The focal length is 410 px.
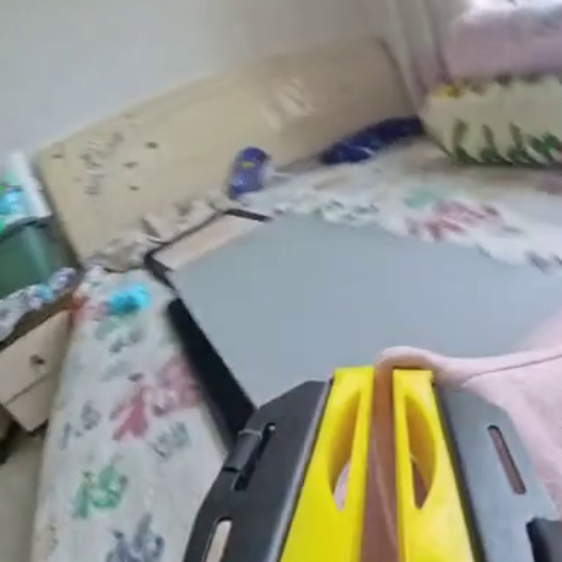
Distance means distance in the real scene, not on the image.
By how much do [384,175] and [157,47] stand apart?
1.56 metres

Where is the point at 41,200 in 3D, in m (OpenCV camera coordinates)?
(-1.307, -0.472, 2.070)

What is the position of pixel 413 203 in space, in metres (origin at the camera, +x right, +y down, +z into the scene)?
(0.381, -0.239, 1.164)

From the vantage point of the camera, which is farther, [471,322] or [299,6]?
[299,6]

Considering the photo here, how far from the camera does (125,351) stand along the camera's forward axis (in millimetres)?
1006

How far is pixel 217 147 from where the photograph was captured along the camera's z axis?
230.8cm

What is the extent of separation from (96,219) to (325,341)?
1.92 metres

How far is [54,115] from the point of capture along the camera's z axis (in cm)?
206.0

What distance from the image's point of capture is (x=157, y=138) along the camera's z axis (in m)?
2.23

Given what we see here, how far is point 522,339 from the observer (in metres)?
0.46

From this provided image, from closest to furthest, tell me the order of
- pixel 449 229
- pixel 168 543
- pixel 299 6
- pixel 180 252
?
pixel 168 543
pixel 449 229
pixel 180 252
pixel 299 6

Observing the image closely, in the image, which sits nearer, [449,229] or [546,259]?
[546,259]

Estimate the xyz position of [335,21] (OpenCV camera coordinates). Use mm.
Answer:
(260, -1706, 2416)

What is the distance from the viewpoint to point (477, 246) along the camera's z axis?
30.00 inches

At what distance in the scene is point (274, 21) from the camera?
2.31m

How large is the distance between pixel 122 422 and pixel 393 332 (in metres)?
0.52

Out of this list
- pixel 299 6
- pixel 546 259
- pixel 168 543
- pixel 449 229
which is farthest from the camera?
pixel 299 6

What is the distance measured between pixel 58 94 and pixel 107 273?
3.622 ft

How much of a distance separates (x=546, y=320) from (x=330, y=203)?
106.7 cm

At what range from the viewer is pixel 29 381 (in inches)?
66.09

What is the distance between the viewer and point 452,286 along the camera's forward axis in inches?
25.42

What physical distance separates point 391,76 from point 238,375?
2.59m

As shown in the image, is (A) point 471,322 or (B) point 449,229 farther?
(B) point 449,229
